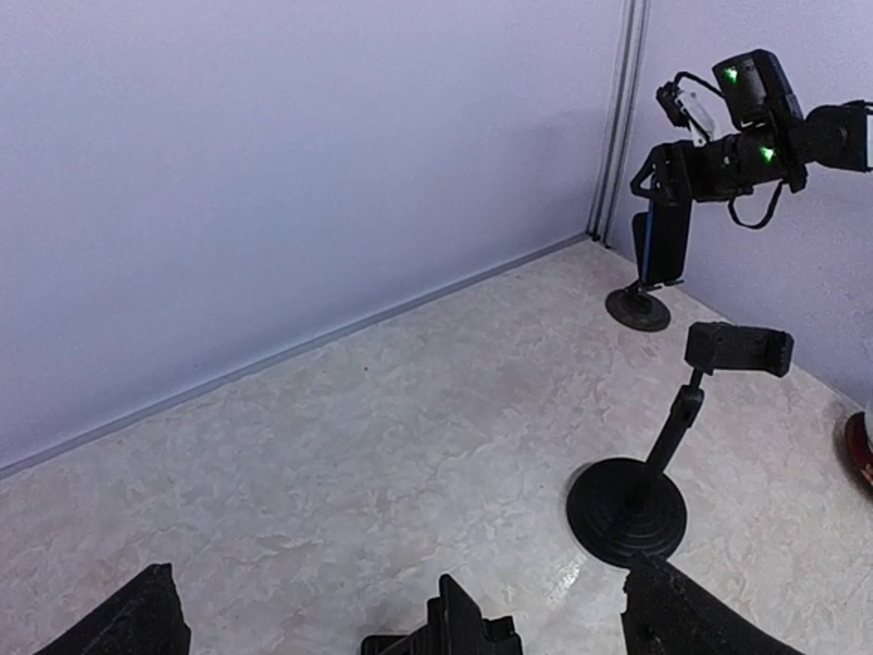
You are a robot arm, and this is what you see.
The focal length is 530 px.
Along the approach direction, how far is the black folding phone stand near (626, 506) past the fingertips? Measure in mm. 239 mm.
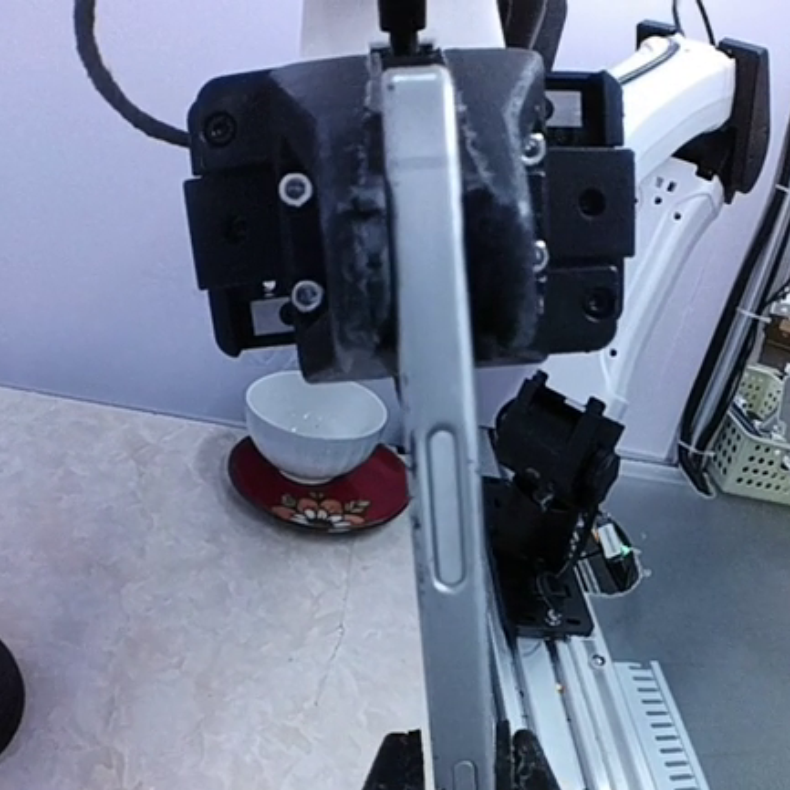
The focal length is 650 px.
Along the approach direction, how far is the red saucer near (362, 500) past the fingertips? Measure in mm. 398 mm.
